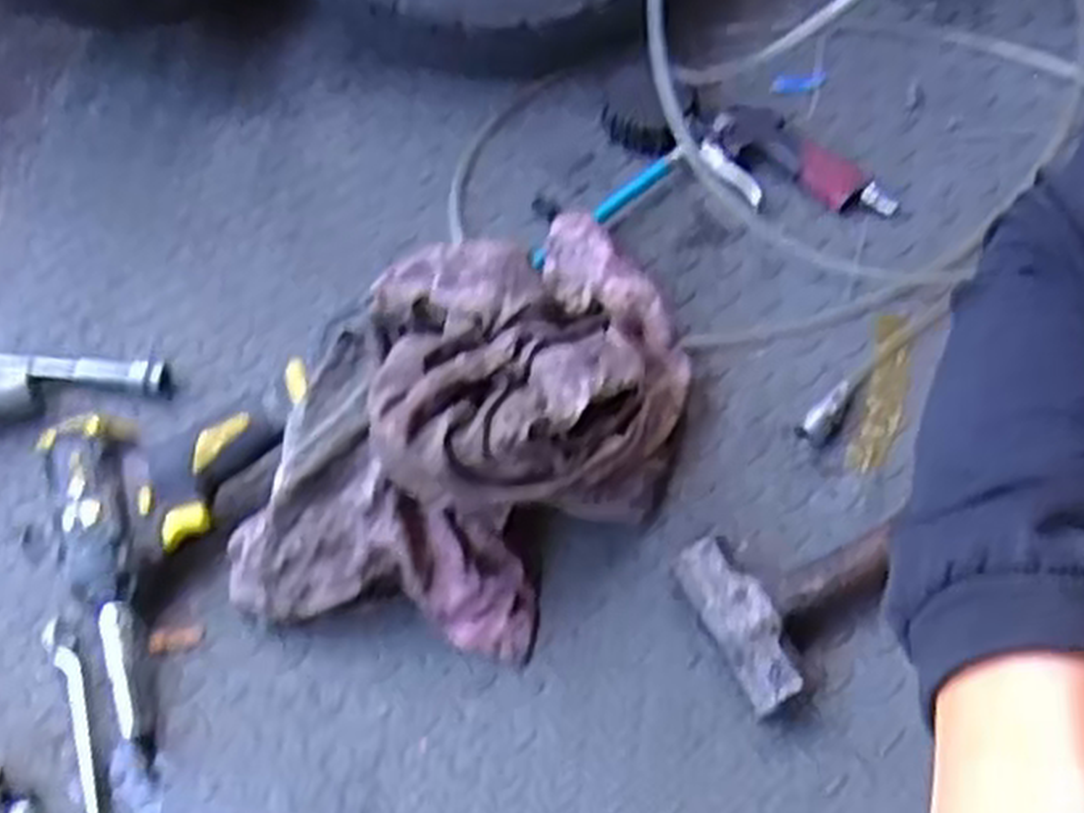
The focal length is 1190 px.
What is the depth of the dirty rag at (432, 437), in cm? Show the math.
Endpoints: (241, 613), (651, 281)
Physical size ~ 32.4 cm
Size in pixels = sqrt((651 - 241)**2 + (613 - 281)**2) = 528 px
Depth = focal length * physical size / size in pixels = 1190 * 32.4 / 528 = 73.0 cm
